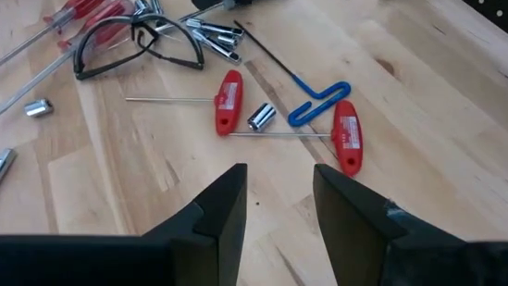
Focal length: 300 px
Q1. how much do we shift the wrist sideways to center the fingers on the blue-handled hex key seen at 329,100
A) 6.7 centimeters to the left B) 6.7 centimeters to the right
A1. B) 6.7 centimeters to the right

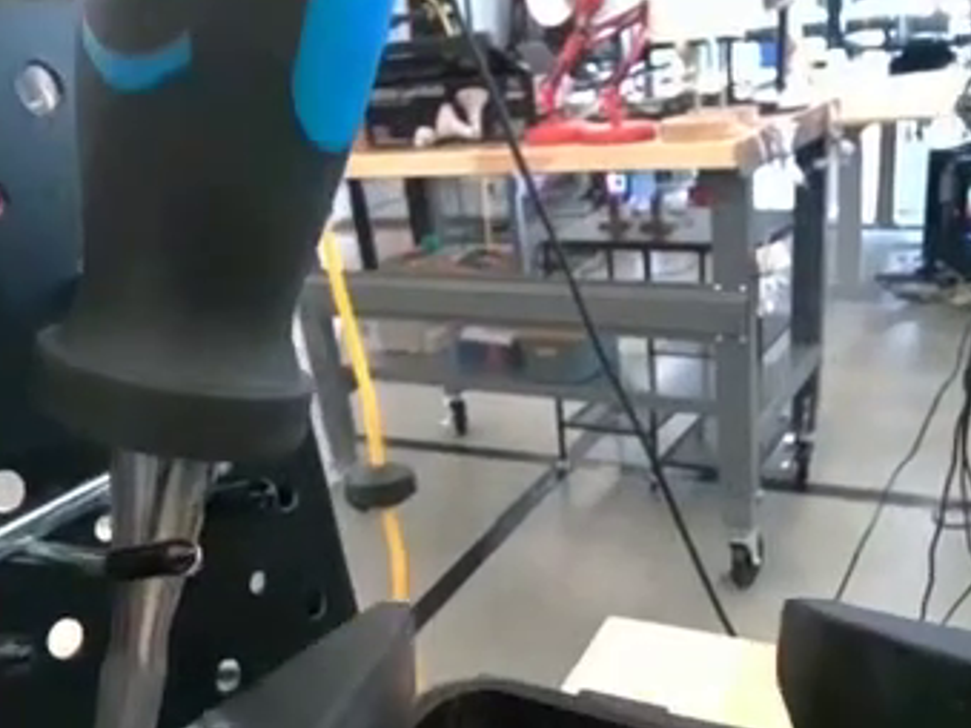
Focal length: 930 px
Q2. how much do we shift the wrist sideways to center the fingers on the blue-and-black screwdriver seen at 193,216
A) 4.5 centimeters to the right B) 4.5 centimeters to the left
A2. B) 4.5 centimeters to the left

